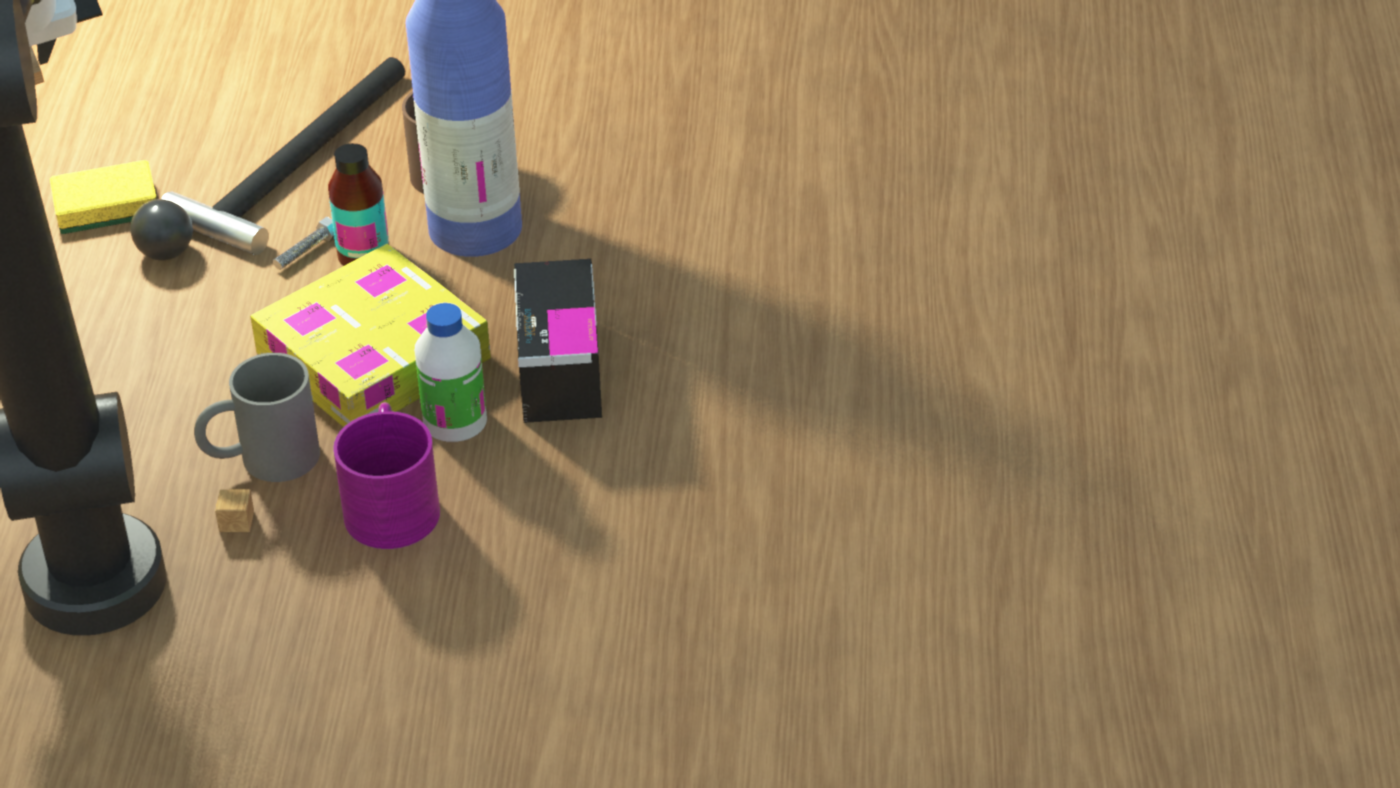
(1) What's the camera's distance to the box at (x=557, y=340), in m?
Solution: The camera is separated from the box at (x=557, y=340) by 2.32 meters.
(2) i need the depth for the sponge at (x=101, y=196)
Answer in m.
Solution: The range from the camera to the sponge at (x=101, y=196) is 2.56 meters.
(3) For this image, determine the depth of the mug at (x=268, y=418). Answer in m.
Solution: The estimated depth of the mug at (x=268, y=418) from the camera is 2.25 meters.
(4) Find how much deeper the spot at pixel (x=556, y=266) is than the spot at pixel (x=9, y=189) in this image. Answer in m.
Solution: The spot at pixel (x=556, y=266) is farther from the camera than the spot at pixel (x=9, y=189) by 0.57 meters.
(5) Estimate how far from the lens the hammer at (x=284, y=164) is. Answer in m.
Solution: The distance between the lens and the hammer at (x=284, y=164) is 2.60 meters.
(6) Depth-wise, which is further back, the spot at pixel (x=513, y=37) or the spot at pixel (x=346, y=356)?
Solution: Comparing the spot at pixel (x=346, y=356) and the spot at pixel (x=513, y=37), the more distant object is the spot at pixel (x=513, y=37).
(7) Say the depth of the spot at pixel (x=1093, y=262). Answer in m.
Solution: Seen from the camera, the spot at pixel (x=1093, y=262) lies at a depth of 2.50 meters.
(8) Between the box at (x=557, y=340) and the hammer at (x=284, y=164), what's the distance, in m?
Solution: The hammer at (x=284, y=164) lies at a distance from the box at (x=557, y=340) of about 0.43 meters.
